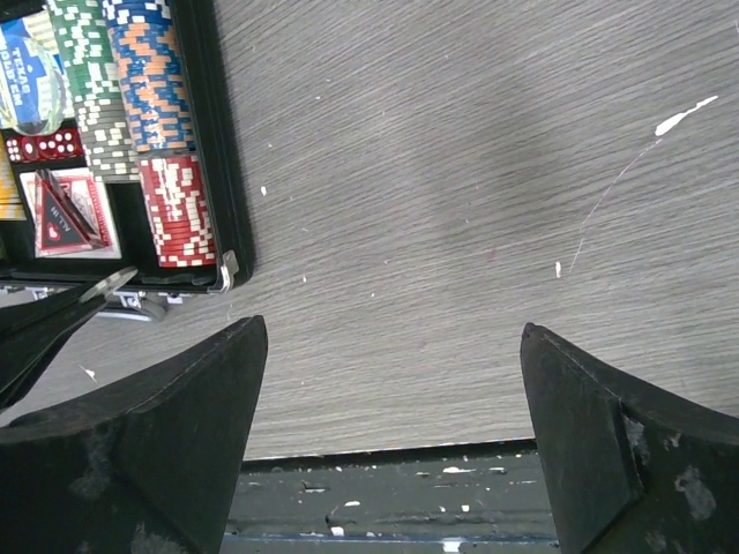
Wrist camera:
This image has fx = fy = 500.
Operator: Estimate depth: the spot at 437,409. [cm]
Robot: I'd say 31.2 centimetres.
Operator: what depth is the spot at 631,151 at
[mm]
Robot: Around 224 millimetres.
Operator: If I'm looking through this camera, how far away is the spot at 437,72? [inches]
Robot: 10.0 inches from the camera.
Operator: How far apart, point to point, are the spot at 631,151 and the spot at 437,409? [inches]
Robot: Somewhere around 7.3 inches.
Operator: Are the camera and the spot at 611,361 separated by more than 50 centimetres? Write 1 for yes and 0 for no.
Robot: 0
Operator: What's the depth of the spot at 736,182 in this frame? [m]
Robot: Maybe 0.209 metres.
